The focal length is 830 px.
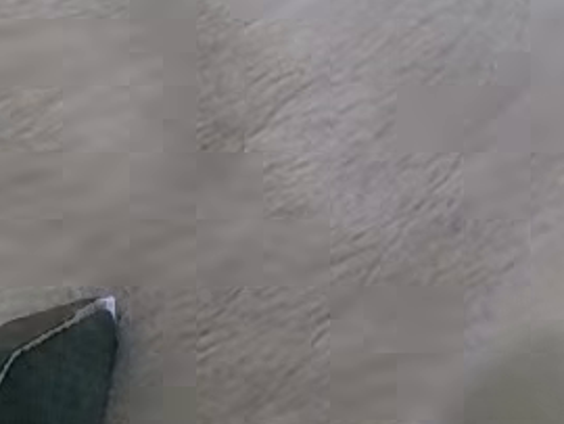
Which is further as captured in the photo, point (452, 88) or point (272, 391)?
point (452, 88)

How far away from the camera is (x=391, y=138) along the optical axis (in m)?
0.118

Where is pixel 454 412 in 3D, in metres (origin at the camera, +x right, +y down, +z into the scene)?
(0.022, 0.025, 0.101)

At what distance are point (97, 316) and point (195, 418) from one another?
1.7cm

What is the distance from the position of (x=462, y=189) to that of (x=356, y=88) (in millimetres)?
22

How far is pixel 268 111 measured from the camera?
0.117 metres

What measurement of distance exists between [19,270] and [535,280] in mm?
68

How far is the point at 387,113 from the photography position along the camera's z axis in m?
0.120

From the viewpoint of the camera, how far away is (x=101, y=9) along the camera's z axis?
12.2 cm

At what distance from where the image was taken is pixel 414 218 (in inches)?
4.44

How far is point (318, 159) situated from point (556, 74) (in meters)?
0.045

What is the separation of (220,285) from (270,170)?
0.018 metres

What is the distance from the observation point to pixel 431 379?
0.102 metres

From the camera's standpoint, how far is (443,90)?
0.125 meters

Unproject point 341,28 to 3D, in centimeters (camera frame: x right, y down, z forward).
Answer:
(0.9, -2.8, 12.7)

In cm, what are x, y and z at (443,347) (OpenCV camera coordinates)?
(2.1, 1.8, 10.5)

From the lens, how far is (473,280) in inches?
4.32

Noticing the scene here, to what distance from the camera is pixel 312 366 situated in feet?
0.331

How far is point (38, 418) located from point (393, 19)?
0.084m
